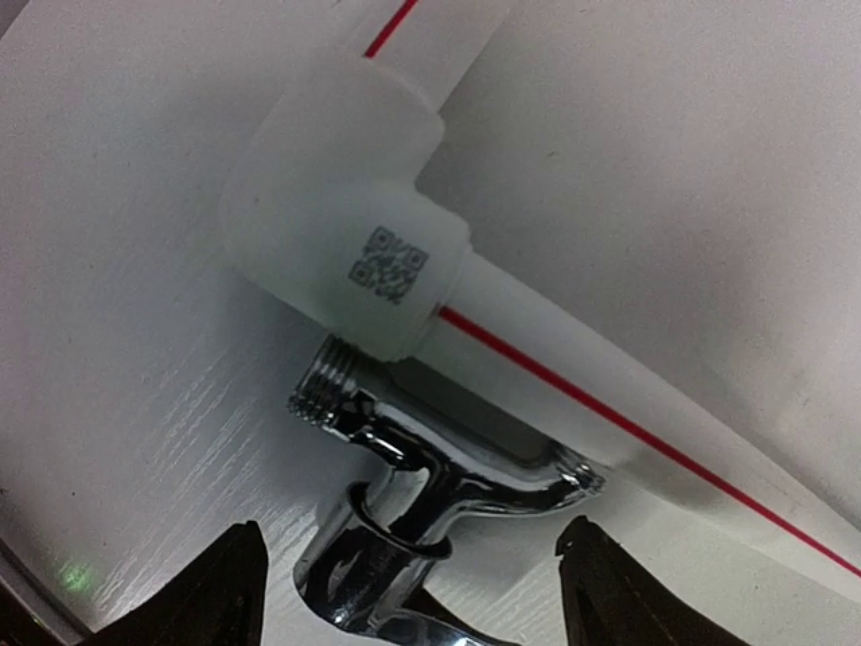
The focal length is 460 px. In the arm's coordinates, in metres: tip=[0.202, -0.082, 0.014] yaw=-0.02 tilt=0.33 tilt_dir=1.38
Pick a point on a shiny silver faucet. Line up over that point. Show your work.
Shiny silver faucet: at (444, 471)
Going straight down, the gripper lands at: (419, 531)
Offset right in the image: about 0.006 m
Offset up in the image: about 0.015 m
Image right, in the arm's axes = (cos(yaw), sin(yaw)) = (cos(-0.02), sin(-0.02)) = (1.000, -0.020)
Image up, in the arm's axes = (-sin(yaw), cos(yaw)) = (0.020, 1.000)
Move = offset right * image right + offset up * image up = 0.006 * (1.000, -0.020) + 0.015 * (0.020, 1.000) = (0.006, 0.015) m
New position = tip + move = (0.202, -0.082) + (0.006, 0.015) = (0.208, -0.067) m
Distance to move = sqrt(0.006^2 + 0.015^2) = 0.016 m
Lined up before the move (within 0.02 m)? 0.016 < 0.02, so yes
